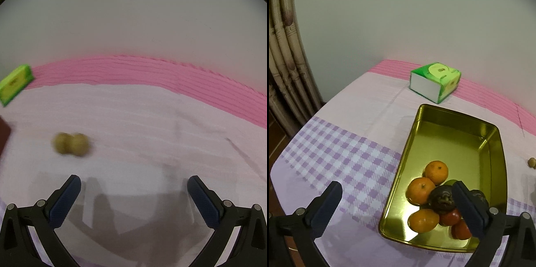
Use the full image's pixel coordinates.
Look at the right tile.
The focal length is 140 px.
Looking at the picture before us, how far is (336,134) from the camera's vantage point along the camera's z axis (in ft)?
0.874

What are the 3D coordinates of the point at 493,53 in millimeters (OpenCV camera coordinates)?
(309, -279, 326)

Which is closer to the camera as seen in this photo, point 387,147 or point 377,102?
point 387,147

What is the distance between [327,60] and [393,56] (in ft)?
1.499

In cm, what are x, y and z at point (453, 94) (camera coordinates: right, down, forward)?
(15.4, -11.9, 37.9)

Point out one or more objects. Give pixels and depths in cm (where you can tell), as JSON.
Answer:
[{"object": "green tissue box", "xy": [433, 81], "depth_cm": 30.7}, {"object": "purple checked cloth", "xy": [336, 152], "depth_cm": 24.0}, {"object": "green fruit", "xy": [450, 182]}, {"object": "gold tray", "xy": [495, 148], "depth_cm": 22.8}]

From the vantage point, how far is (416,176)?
217mm

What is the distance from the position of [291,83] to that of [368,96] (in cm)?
79.9

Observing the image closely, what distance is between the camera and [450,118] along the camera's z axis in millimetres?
266

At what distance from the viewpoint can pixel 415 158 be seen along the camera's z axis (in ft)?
0.780

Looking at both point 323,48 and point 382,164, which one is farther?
point 323,48

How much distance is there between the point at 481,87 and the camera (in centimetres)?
42.7

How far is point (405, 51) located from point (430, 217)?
1.799 feet

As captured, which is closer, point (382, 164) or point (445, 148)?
point (382, 164)

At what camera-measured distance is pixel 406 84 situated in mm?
395

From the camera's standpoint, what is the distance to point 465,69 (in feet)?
1.398

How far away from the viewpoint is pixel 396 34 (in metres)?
0.431

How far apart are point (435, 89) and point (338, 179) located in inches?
11.38
